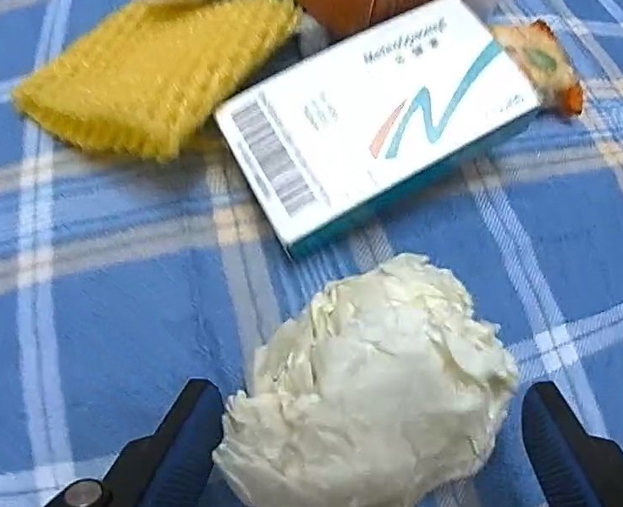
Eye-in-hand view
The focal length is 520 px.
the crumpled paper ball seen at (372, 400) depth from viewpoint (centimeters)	10
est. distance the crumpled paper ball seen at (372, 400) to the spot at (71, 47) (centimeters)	17
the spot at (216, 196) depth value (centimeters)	16
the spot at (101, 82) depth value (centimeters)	15
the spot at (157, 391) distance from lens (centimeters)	13
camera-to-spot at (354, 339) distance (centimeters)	10
